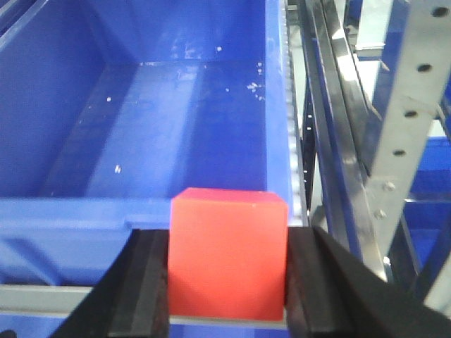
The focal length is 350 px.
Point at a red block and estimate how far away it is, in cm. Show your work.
Location: (227, 234)
Endpoints: (169, 251), (285, 257)
Apparent size = sqrt((285 - 169)**2 + (257 - 251)**2) = 116 px
True size ~ 3.3 cm
Distance = focal length * true size / apparent size = 350 * 3.3 / 116 = 10.0 cm
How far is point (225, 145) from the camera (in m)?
0.526
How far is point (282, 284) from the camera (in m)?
0.099
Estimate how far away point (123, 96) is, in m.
0.626
